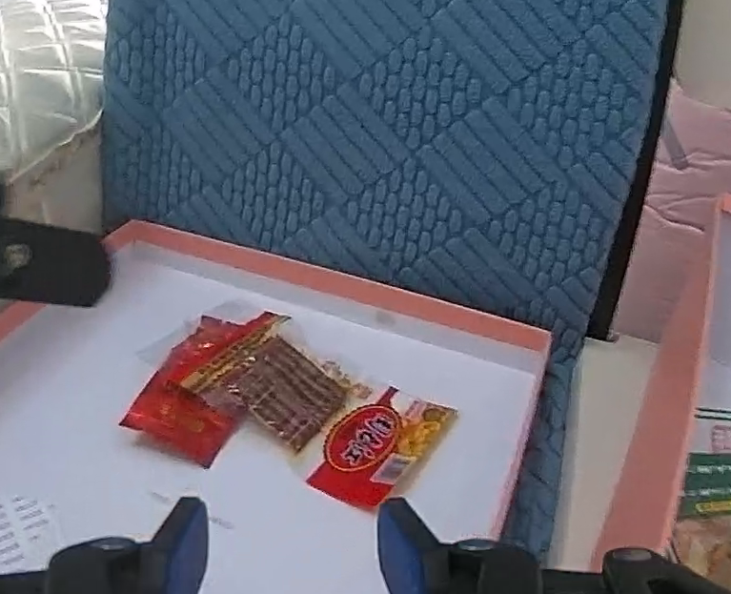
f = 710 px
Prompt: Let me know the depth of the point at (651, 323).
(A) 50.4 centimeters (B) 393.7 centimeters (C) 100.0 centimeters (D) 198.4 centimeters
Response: (A) 50.4 centimeters

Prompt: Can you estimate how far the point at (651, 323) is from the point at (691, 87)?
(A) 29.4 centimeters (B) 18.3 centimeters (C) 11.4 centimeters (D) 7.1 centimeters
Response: (B) 18.3 centimeters

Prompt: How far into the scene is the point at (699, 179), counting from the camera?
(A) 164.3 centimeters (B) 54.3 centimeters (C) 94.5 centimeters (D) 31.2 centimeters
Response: (C) 94.5 centimeters

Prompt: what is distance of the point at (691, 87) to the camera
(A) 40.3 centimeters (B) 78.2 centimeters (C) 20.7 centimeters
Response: (A) 40.3 centimeters

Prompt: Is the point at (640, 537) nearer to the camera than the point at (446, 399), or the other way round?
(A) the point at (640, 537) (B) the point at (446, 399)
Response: (A) the point at (640, 537)

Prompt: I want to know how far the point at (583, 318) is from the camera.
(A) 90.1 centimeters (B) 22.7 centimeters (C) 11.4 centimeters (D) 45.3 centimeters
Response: (D) 45.3 centimeters

